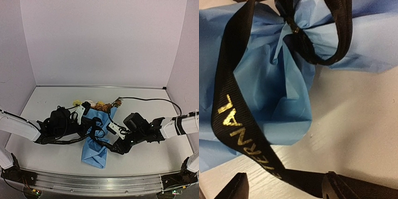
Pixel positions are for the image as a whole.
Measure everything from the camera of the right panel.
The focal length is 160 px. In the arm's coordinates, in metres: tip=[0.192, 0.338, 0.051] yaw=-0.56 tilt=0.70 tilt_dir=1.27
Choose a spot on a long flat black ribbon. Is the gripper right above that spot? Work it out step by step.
Long flat black ribbon: pixel (230, 114)
Spot straight below the gripper: (299, 163)
Offset right in the image ≈ -0.024 m
Offset up in the image ≈ 0.040 m
Image right, in the arm's axes = (cos(yaw), sin(yaw)) = (cos(-0.56), sin(-0.56)) = (0.847, -0.531)
Image up, in the arm's axes = (-sin(yaw), cos(yaw)) = (0.531, 0.847)
Move = offset right × image right + offset up × image up = -0.024 × (0.847, -0.531) + 0.040 × (0.531, 0.847) = (0.001, 0.047) m
Target = tip + move = (0.192, 0.338) + (0.001, 0.047) = (0.193, 0.385) m
Distance to move = √(0.001² + 0.047²) = 0.047 m
Lined up (within 0.02 m)? 0.047 ≥ 0.02, so no
